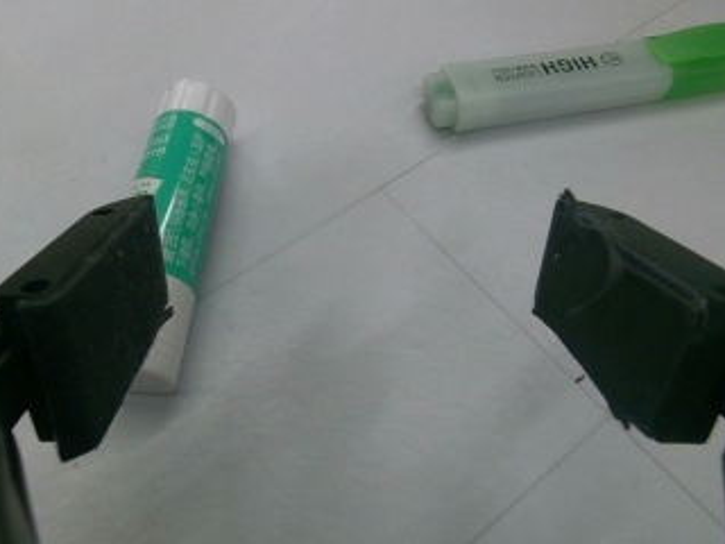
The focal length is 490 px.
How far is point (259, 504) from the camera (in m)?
0.12
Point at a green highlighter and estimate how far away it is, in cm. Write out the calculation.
Pixel: (705, 60)
Endpoints: (598, 46), (607, 106)
Apparent size = √((607 − 598)² + (106 − 46)²) = 61 px
True size ≈ 2.2 cm
Depth = focal length × true size / apparent size = 490 × 2.2 / 61 = 17.7 cm
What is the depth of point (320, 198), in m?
0.16
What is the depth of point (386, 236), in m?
0.15
